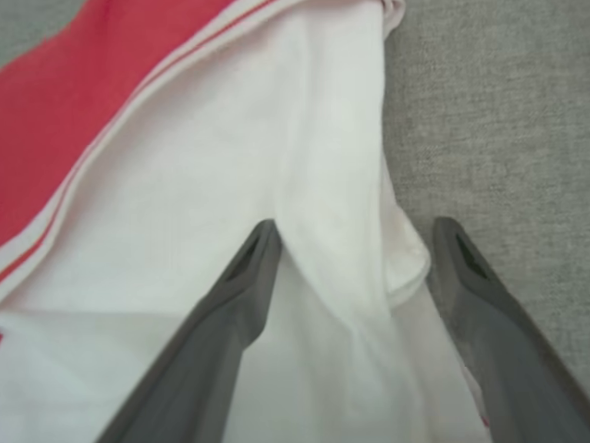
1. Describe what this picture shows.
Two dark gripper fingers are positioned around a fold in a white and red piece of cloth lying on a grey surface.
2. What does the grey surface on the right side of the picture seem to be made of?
It seems to be made of woven fabric.
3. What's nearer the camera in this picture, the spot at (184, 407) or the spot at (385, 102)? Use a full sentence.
Of the spot at (184, 407) and the spot at (385, 102), the camera is closer to the spot at (184, 407).
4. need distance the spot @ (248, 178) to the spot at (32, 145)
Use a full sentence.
Measured in 3D, the distance from the spot @ (248, 178) to the spot at (32, 145) is 7.1 cm.
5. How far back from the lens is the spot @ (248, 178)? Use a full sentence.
The camera sees the spot @ (248, 178) at a depth of 11.4 cm.
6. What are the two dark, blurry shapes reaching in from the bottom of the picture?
The gripper's fingers
